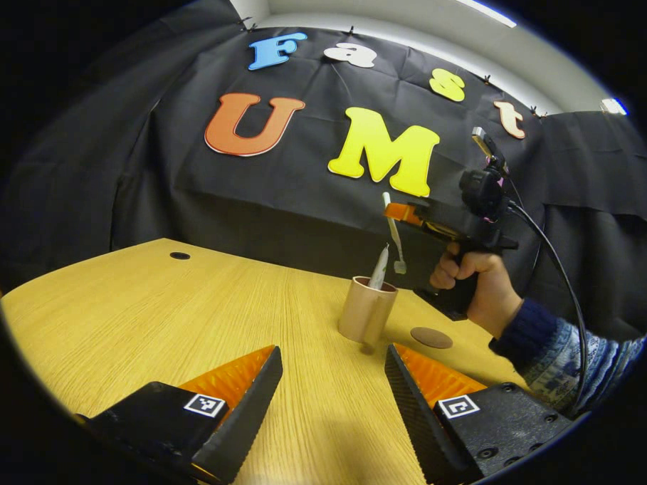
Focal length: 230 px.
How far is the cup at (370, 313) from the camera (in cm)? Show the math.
Actual size ≈ 6.7 cm
Edges: (344, 304), (387, 319)
Apparent size = √((387 − 344)² + (319 − 304)²) = 46 px
Depth = focal length × actual size / apparent size = 230 × 6.7 / 46 = 33.5 cm
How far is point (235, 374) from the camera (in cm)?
9.8
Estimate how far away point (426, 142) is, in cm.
68.3
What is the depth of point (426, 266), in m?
0.76
